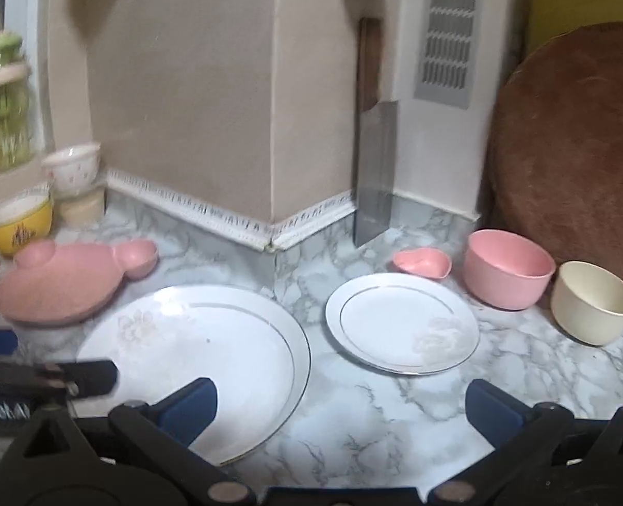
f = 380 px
What's the z-distance of pixel (x=516, y=470) from the camera? Measure in centimetres.
Answer: 5.5 cm
distance pixel (x=325, y=180) and pixel (x=65, y=286)
Measure in centimetres.
Answer: 35.4 cm
What is the direct line distance between pixel (x=602, y=235) and pixel (x=516, y=470)? Measure in centimetres.
Answer: 48.1 cm
